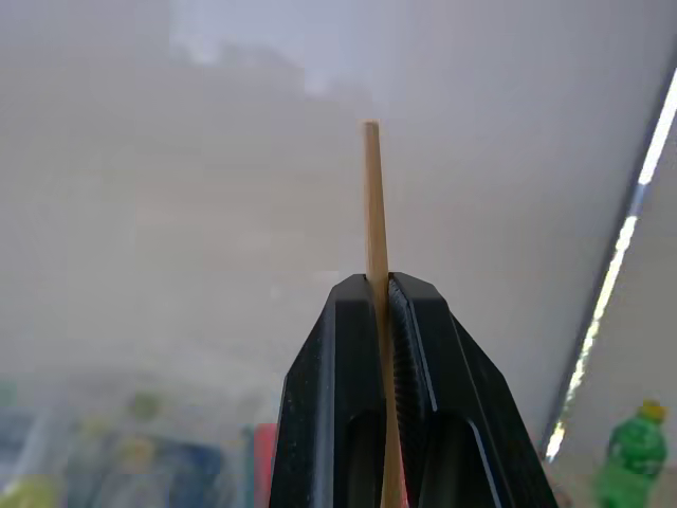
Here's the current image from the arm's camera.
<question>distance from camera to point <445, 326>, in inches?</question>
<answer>2.9</answer>
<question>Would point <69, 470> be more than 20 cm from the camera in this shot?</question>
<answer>yes</answer>
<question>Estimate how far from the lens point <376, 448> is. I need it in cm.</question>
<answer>6.0</answer>
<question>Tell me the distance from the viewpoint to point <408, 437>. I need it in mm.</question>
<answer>71</answer>
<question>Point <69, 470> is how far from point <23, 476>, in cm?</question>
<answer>3.6</answer>
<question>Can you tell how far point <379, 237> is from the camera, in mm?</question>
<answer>121</answer>
